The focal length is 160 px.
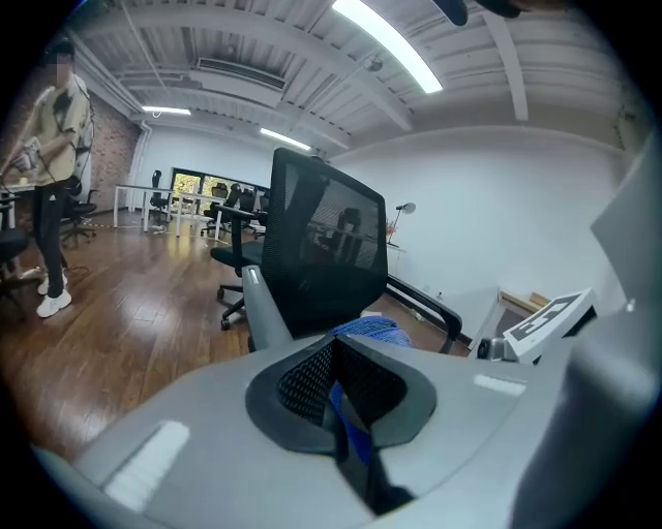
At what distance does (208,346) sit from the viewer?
66.2cm

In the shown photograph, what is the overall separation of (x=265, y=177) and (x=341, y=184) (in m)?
4.686

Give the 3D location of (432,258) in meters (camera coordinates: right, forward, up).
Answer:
(1.296, 1.808, 0.007)

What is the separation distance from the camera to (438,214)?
70.02 inches

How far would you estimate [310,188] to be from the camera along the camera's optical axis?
42.4 centimetres

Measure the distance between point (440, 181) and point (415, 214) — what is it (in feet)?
1.900

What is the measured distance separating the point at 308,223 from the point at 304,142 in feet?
15.521

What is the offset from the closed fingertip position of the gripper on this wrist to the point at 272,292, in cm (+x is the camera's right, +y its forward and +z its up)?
(-14.5, 23.5, -2.4)

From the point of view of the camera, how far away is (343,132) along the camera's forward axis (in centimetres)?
305.8

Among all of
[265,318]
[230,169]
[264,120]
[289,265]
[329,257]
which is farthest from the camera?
[230,169]

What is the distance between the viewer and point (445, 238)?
1.696 m

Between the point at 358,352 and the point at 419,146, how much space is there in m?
2.963

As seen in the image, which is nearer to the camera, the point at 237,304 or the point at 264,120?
the point at 237,304

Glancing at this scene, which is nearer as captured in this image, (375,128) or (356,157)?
(375,128)

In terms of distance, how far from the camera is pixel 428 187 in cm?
188.5

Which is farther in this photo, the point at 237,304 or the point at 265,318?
the point at 237,304

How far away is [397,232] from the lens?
2.283 m

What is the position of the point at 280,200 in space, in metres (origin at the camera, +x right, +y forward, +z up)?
(-0.125, 0.361, 0.144)

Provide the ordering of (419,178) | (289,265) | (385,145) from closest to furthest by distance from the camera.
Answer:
(289,265)
(419,178)
(385,145)

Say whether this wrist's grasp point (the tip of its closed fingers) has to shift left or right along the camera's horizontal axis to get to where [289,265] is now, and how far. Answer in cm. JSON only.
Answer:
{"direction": "left", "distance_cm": 11.1}

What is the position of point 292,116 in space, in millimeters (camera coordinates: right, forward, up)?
(-795, 2433, 2879)

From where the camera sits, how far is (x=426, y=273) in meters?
1.857

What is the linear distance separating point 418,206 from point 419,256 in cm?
73.3

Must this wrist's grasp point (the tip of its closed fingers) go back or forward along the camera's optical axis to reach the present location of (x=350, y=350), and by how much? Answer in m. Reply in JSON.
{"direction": "back", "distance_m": 0.020}

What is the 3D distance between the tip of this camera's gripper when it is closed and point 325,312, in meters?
0.419

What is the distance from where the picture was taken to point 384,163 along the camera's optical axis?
2.553 meters

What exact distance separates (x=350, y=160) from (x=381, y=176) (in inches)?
49.19
